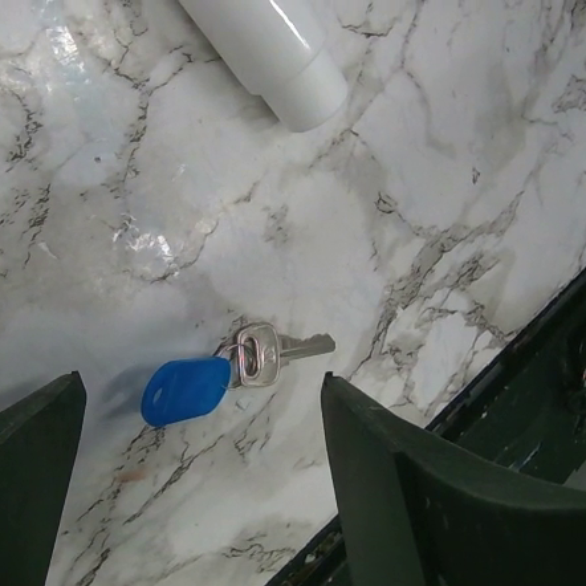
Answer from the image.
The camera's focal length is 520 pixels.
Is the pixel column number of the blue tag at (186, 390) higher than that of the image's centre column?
no
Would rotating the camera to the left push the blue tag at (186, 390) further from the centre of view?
no
